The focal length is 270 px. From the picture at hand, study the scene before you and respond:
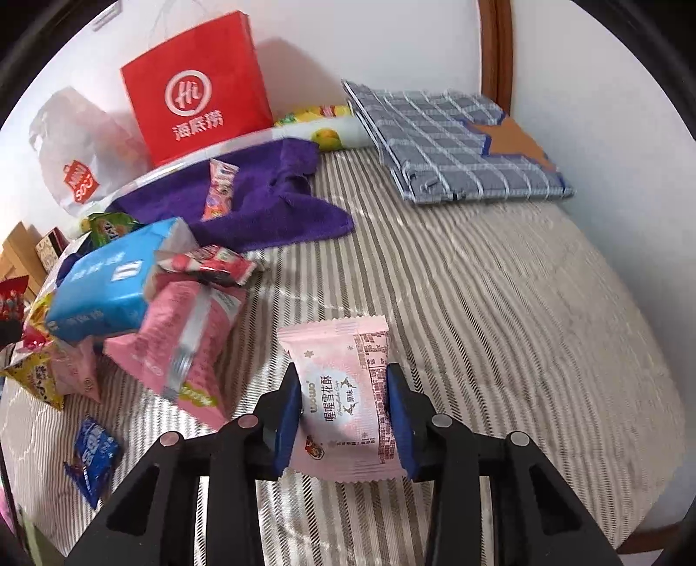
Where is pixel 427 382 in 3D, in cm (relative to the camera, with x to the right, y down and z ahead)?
(4.6, 4.3, 13.7)

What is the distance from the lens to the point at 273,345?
0.16 m

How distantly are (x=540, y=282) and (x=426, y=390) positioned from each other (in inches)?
5.43

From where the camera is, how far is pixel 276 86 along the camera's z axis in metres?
0.39

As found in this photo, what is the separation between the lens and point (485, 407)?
0.404ft

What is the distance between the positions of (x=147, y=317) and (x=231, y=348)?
0.06 m

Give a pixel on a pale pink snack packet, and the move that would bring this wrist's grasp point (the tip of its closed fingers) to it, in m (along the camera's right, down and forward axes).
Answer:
(343, 392), offset (-0.001, 0.000, -0.024)

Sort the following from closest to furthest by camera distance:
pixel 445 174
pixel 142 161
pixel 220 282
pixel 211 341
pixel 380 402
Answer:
1. pixel 380 402
2. pixel 211 341
3. pixel 220 282
4. pixel 445 174
5. pixel 142 161

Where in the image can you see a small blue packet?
[93, 457]

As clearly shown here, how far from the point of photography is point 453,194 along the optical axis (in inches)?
8.87

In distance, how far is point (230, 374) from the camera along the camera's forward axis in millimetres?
150

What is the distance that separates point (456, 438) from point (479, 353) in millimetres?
90

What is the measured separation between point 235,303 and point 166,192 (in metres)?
0.32

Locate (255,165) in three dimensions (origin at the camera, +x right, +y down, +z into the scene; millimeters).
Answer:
(-126, -194, 330)

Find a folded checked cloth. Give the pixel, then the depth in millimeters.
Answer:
[452,143], 275 millimeters

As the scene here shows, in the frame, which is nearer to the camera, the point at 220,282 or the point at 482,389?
the point at 482,389

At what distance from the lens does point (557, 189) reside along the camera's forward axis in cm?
23.7

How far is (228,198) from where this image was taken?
0.26 metres

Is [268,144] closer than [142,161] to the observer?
Yes

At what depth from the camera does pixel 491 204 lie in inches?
9.78
